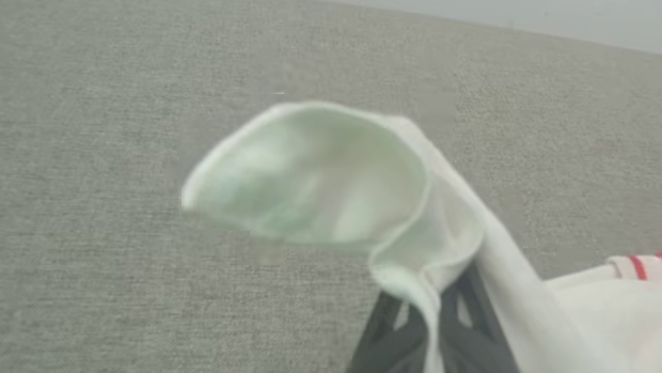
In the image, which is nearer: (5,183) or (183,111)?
(5,183)

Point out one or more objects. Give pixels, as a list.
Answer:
- white sleeve (327, 174)

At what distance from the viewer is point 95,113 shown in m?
0.253

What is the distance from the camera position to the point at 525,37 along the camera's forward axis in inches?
15.57

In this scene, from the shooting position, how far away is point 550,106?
11.89 inches

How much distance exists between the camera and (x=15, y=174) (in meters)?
0.219

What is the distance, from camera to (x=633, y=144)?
278 mm

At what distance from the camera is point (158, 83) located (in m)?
0.277

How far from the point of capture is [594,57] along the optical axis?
1.269 feet

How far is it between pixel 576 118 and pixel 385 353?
0.270m

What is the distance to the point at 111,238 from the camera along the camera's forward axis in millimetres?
197

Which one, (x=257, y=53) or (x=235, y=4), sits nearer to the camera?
(x=257, y=53)

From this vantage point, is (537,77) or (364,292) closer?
(364,292)

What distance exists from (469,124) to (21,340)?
20.9 cm

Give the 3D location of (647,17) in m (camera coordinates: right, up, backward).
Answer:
(0.393, 0.217, -0.599)

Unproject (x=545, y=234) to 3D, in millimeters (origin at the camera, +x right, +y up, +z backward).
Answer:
(92, -20, -213)

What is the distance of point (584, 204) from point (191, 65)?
212mm

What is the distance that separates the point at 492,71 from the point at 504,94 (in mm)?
31
